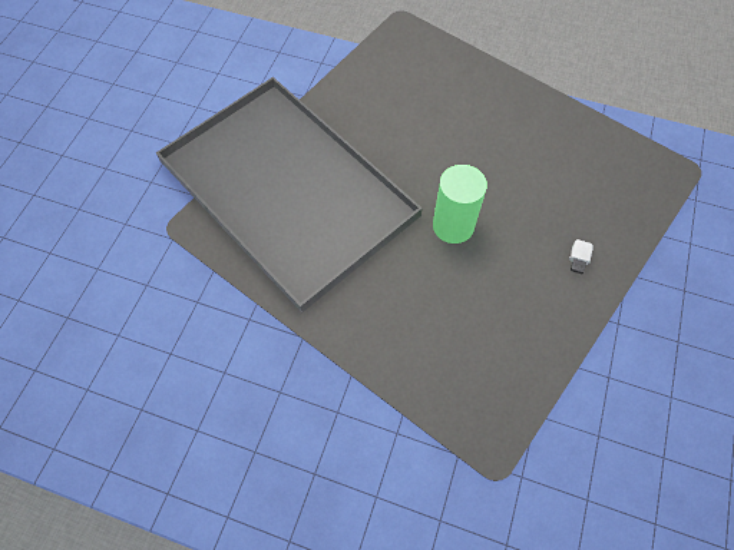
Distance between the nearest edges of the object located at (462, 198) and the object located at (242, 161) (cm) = 1.3
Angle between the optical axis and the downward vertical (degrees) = 26
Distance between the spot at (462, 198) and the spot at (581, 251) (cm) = 13.8
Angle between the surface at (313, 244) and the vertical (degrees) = 90
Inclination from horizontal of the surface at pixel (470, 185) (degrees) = 0
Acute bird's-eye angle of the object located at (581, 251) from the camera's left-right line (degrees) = 70
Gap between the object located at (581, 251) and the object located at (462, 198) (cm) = 9.6
